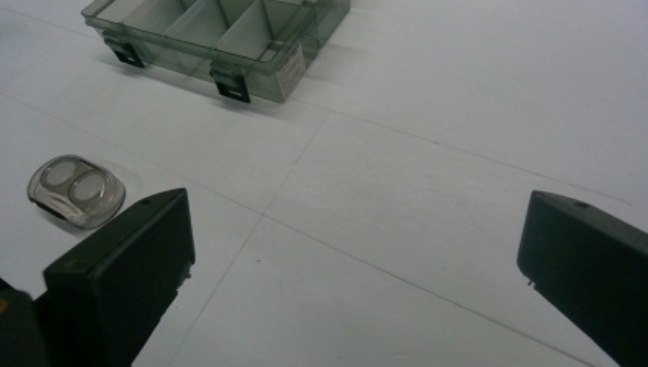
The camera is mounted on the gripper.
For this image, determine the depth of the point at (471, 49). Measure in millimeters. No need to be exact. Answer in JSON. Answer: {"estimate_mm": 261}
Do you have the case in sight? Answer in JSON. Answer: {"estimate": true}
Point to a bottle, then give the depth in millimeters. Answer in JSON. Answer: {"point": null, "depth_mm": null}
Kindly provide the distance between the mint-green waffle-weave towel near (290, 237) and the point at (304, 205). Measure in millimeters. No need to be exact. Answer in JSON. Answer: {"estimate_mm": null}
Range to the point at (272, 46) in millimeters? No need to be exact. Answer in JSON. Answer: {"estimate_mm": 287}
